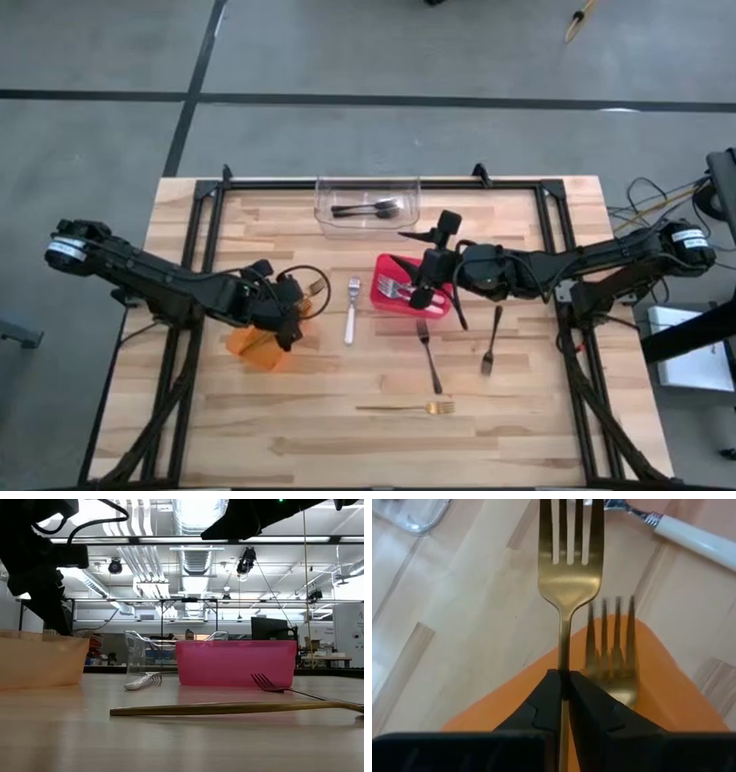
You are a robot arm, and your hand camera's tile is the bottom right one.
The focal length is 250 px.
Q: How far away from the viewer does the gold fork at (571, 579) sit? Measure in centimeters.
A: Its depth is about 10 cm.
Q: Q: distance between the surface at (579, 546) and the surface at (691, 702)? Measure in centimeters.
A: Just about 13 cm.
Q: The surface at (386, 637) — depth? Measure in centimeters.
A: I'd say 22 cm.
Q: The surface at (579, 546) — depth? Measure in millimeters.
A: The camera is 103 mm from the surface at (579, 546).
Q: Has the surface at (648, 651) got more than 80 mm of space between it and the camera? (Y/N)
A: Y
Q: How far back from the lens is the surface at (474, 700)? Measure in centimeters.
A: The depth is 19 cm.
